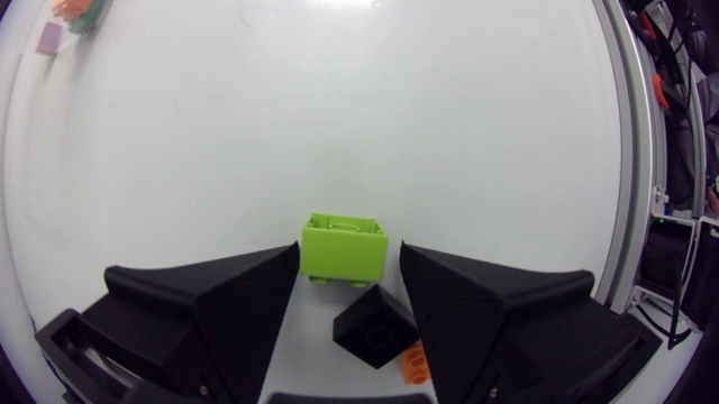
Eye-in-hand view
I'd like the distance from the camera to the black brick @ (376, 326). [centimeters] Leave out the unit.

10.2

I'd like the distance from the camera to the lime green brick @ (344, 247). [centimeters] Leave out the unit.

9.2

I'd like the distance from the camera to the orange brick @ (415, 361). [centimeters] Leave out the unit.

11.0

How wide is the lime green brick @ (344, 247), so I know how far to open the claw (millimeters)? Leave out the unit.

33

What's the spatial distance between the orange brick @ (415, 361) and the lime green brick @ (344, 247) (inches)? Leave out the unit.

3.3

